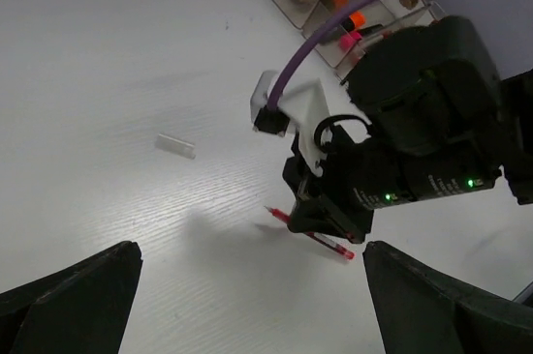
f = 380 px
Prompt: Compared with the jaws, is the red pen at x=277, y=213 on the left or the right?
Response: Right

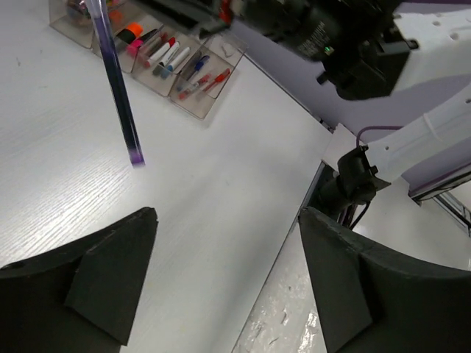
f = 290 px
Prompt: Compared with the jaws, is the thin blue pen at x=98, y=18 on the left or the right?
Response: Left

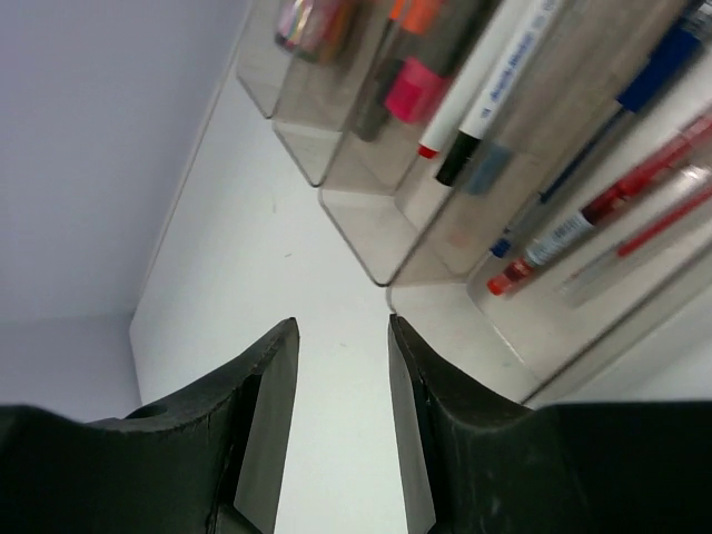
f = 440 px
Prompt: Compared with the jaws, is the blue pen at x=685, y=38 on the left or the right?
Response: Right

